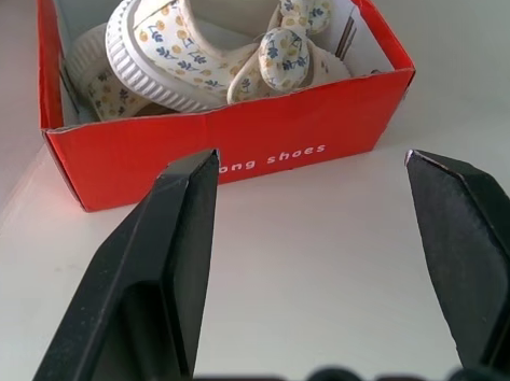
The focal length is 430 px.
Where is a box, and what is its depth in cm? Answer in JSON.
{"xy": [110, 161], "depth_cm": 21.4}
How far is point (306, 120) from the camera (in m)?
0.236
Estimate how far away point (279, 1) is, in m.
0.243
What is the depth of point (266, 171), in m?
0.263
